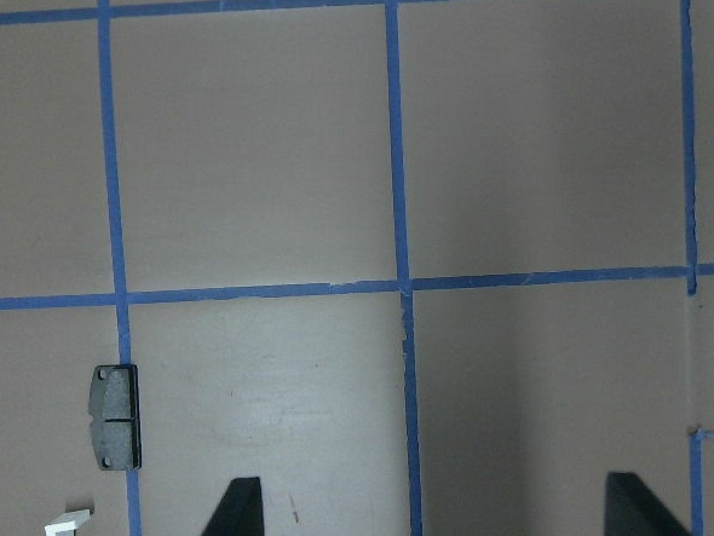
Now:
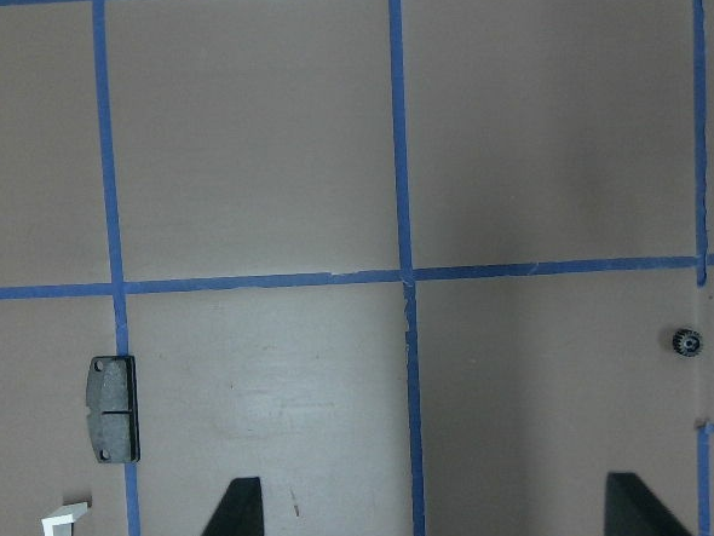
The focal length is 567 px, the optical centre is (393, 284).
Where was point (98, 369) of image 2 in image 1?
[101, 378]
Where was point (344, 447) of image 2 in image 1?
[342, 454]
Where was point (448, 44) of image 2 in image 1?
[444, 60]
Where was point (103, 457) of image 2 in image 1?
[105, 465]
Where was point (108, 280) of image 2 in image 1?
[111, 290]
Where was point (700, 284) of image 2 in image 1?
[690, 294]
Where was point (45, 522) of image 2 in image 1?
[48, 529]
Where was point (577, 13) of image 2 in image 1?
[569, 31]
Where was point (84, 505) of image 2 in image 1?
[86, 512]
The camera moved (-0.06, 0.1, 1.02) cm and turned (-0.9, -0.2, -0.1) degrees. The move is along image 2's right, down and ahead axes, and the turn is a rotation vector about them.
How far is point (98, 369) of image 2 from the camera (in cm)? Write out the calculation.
Same point in image 1: (101, 378)
Lens distortion: small
With the camera's turn undone = (101, 378) rotated by (0.9, 0.2, 0.1) degrees = (104, 368)
Shift in x = 104 - 98 = 6 px, too small to triangulate
Depth by eye ≈ 47.2 cm
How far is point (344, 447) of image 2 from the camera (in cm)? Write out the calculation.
Same point in image 1: (342, 454)
Lens distortion: small
With the camera's turn undone = (342, 454) rotated by (0.9, 0.2, 0.1) degrees = (344, 444)
Shift in y = 444 - 447 = -3 px, too small to triangulate
Depth by eye ≈ 48.2 cm
